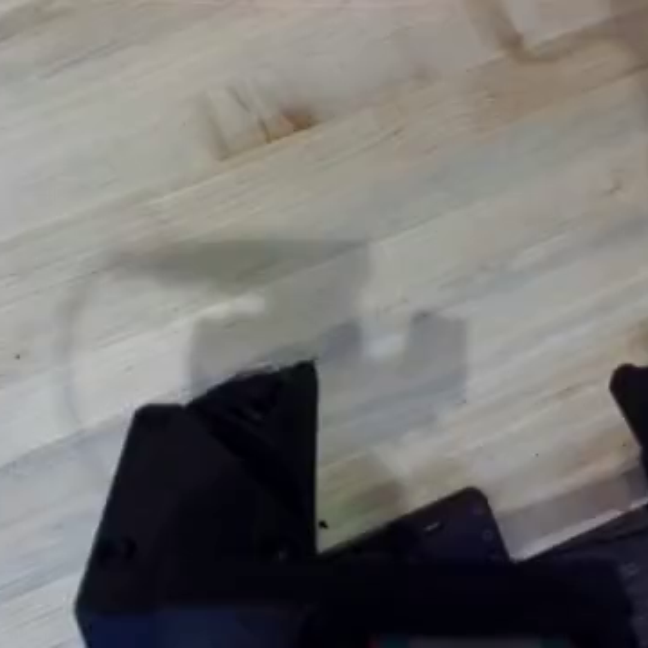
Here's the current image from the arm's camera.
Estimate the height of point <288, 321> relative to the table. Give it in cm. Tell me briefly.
Point <288, 321> is 0.0 cm above the table.
